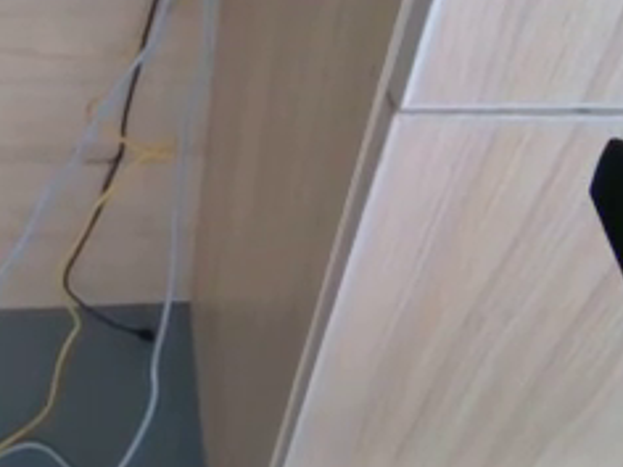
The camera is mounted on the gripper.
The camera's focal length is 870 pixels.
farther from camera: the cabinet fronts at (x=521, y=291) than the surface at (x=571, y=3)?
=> Yes.
